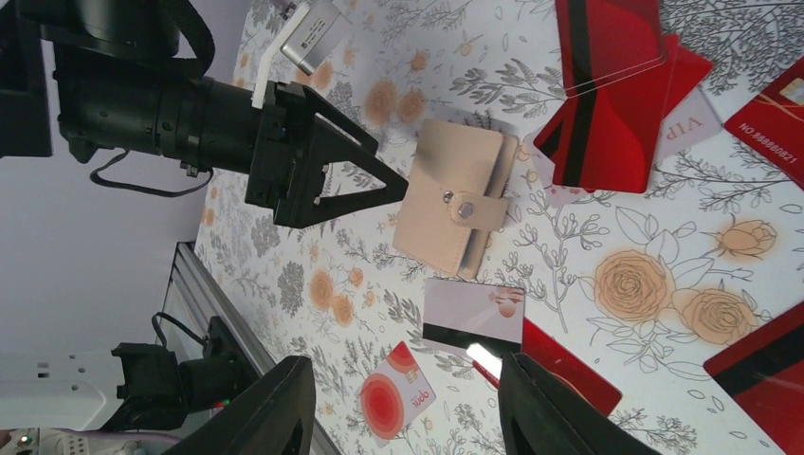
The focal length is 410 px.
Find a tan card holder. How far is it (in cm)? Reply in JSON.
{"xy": [453, 209], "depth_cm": 25.3}
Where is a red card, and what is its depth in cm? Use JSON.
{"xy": [542, 348], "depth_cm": 25.7}
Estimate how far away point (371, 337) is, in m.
0.367
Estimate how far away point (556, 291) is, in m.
0.253
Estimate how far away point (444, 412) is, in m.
0.307
